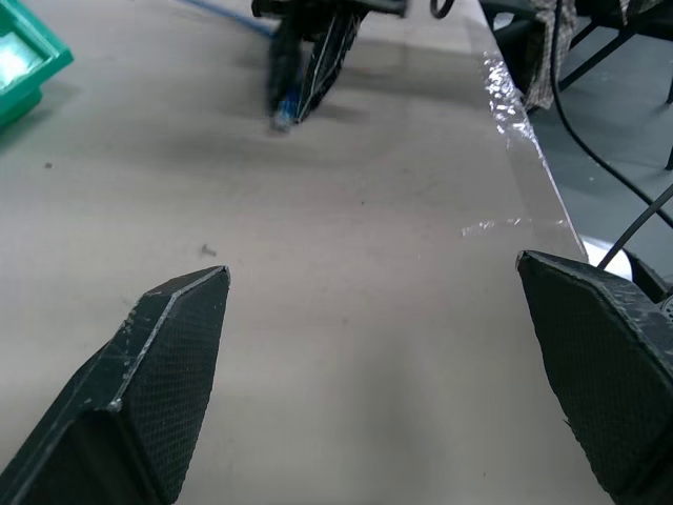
The range from the camera to the surface at x=47, y=36 is 9.1 inches.
In this photo, of the surface at x=439, y=390 and the surface at x=459, y=236, the one closer to the camera is the surface at x=439, y=390.
The real-world distance between the surface at x=372, y=395 and the surface at x=439, y=390 is approximately 0.8 inches.
